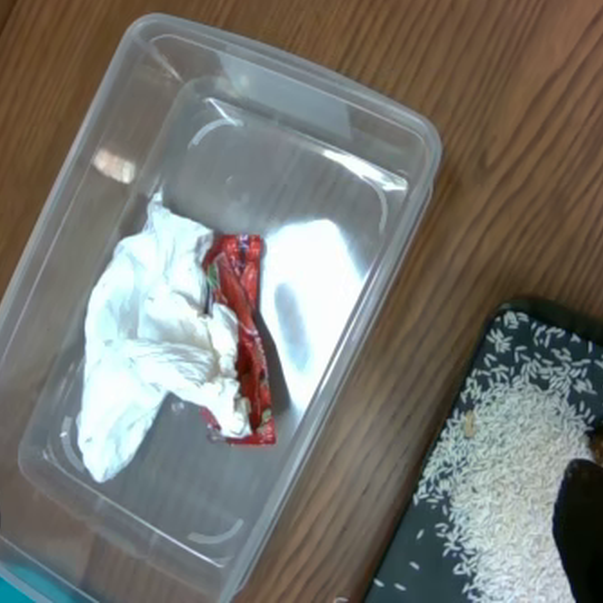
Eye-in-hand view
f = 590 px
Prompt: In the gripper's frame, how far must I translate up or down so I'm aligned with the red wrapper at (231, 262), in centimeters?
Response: 8 cm down

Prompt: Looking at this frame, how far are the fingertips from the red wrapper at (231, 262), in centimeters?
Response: 30 cm

